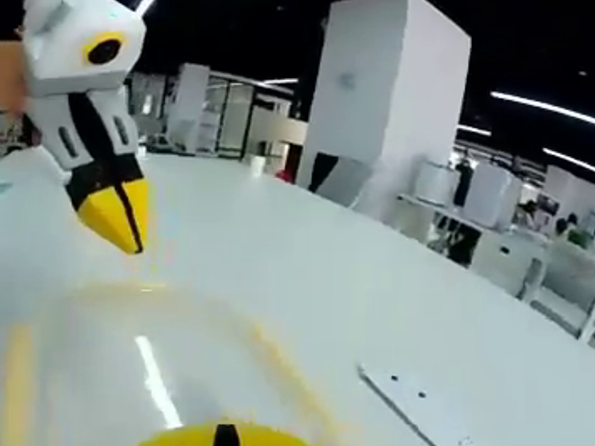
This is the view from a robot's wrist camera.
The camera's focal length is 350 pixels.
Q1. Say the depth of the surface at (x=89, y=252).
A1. 42.5 cm

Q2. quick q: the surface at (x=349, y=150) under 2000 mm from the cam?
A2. no

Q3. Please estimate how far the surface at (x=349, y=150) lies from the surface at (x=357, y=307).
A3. 280.0 cm

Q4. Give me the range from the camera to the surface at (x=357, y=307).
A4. 46.3 cm

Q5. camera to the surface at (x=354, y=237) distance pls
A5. 83.8 cm

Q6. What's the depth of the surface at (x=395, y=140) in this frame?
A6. 286.8 cm

